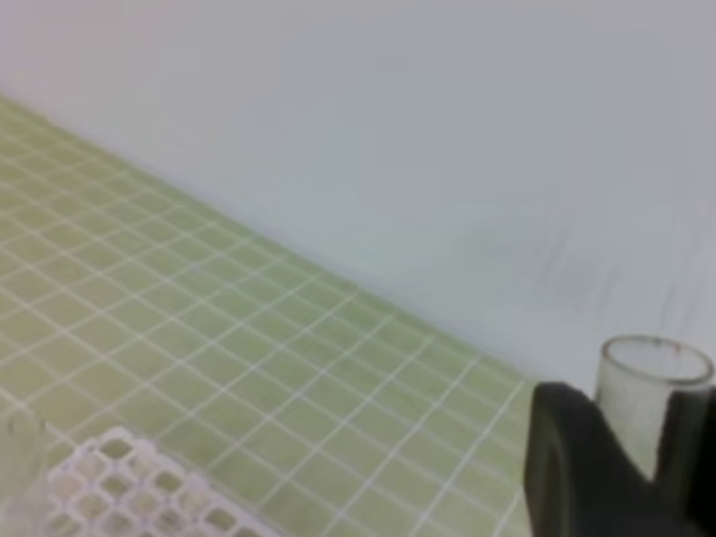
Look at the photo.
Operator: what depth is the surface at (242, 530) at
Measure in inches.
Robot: around 16.6 in
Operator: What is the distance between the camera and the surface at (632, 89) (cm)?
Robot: around 57.6 cm
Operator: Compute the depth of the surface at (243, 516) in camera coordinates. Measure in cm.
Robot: around 42.6 cm
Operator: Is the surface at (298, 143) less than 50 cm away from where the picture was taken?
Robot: no
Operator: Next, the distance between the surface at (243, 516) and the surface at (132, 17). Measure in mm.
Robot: around 600 mm
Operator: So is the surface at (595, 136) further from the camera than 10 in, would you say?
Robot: yes
